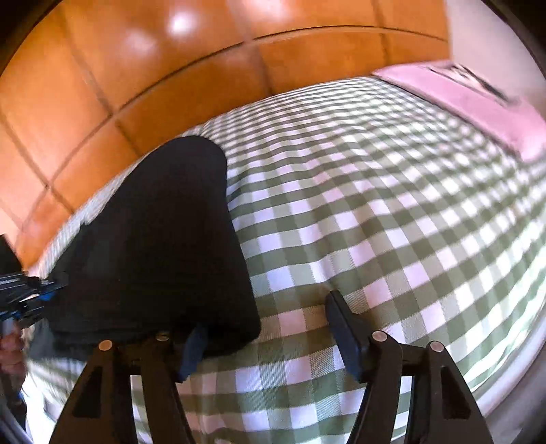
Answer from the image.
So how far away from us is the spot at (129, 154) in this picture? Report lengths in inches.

18.2

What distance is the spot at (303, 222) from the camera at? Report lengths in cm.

16.7

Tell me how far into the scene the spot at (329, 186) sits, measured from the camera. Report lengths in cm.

18.3

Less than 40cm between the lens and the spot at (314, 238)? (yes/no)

Yes.

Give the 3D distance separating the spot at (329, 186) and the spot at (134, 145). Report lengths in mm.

546

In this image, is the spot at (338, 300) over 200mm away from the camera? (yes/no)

No.

